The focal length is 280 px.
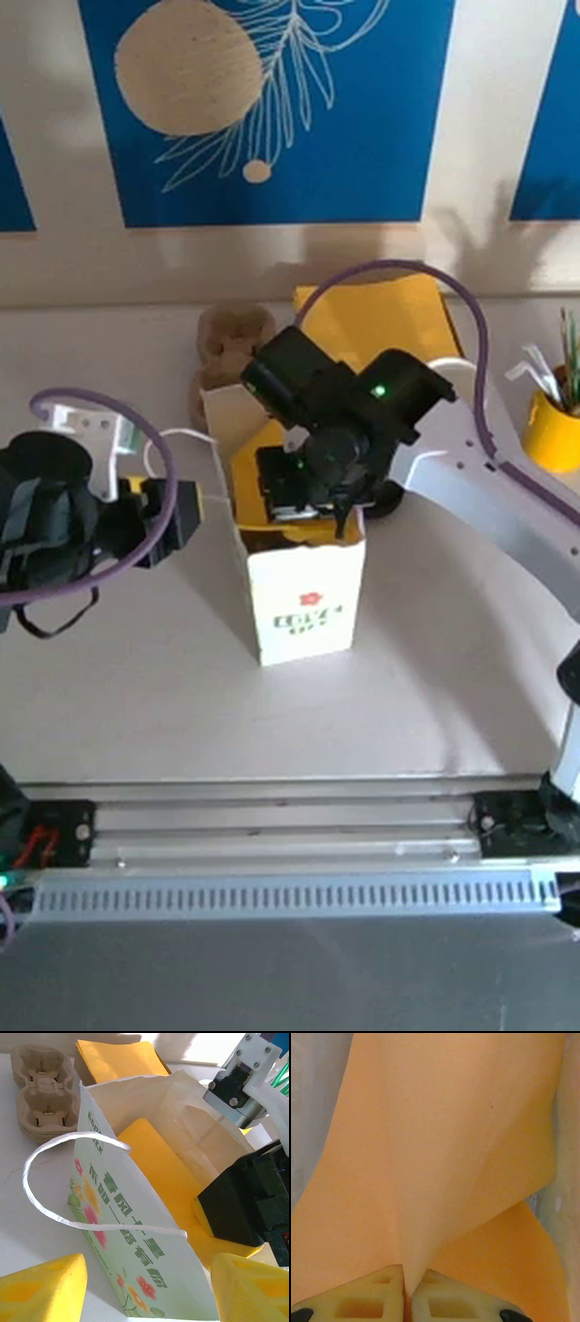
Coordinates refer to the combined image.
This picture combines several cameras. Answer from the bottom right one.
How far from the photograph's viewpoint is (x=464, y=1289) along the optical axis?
0.245ft

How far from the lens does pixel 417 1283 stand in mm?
76

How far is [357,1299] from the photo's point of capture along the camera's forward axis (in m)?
0.07

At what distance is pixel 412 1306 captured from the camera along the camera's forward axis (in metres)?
0.07

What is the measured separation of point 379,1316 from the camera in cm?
6.9

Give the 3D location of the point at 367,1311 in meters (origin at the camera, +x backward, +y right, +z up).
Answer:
(-0.071, -0.017, -0.034)

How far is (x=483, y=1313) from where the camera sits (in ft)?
0.21

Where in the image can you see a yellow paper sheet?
(447, 1150)

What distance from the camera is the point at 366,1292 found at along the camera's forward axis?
0.07 m

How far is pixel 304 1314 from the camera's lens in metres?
0.06

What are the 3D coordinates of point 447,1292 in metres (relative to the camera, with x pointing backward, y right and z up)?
(-0.073, 0.003, -0.030)
